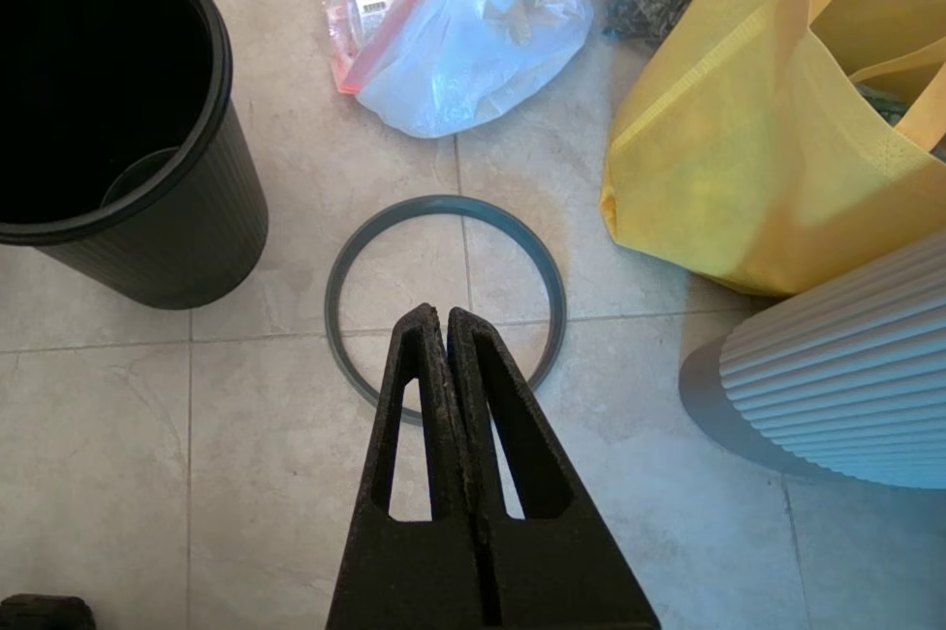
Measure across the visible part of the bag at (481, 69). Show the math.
Physical size ≈ 25.8 cm
Endpoints: (334, 69), (561, 69)
Size in pixels = 561 - 334 = 227 px
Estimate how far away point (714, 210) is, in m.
0.55
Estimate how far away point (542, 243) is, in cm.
67.1
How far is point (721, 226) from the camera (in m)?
0.55
